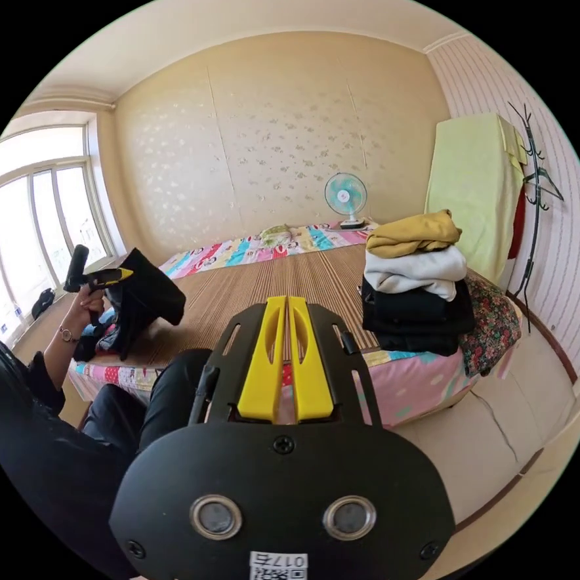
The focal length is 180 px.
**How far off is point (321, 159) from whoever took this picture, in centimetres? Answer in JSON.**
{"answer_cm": 142.2}

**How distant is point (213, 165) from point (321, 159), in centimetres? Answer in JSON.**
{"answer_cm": 98.4}

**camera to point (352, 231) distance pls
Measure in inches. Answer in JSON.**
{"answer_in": 55.6}

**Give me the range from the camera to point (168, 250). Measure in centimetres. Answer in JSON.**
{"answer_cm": 184.5}

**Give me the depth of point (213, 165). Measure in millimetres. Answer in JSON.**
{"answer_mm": 1435}

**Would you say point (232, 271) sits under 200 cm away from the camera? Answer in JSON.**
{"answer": true}

